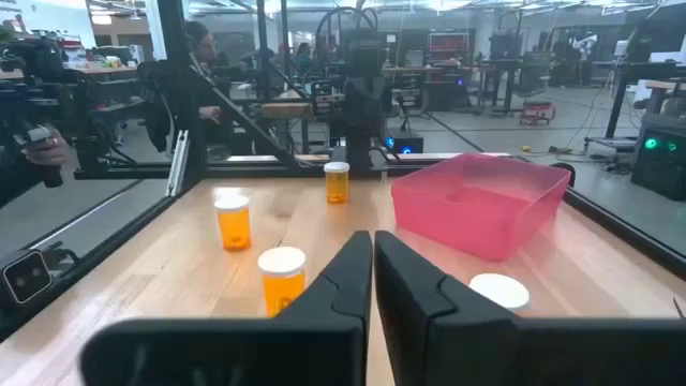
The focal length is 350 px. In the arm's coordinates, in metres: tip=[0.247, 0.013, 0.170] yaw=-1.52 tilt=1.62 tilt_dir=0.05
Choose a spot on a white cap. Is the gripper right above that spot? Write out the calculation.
White cap: at (282, 258)
Going straight down, the gripper lands: below the image
Offset right in the image ≈ -0.070 m
Offset up in the image ≈ 0.200 m
Image right, in the arm's axes = (cos(yaw), sin(yaw)) = (cos(-1.52), sin(-1.52)) = (0.051, -0.999)
Image up, in the arm's axes = (-sin(yaw), cos(yaw)) = (0.999, 0.051)
Move = offset right × image right + offset up × image up = -0.070 × (0.051, -0.999) + 0.200 × (0.999, 0.051) = (0.196, 0.080) m
New position = tip + move = (0.247, 0.013) + (0.196, 0.080) = (0.443, 0.093) m
Distance to move = √(0.196² + 0.080²) = 0.212 m
Lined up (within 0.02 m)? 0.212 ≥ 0.02, so no
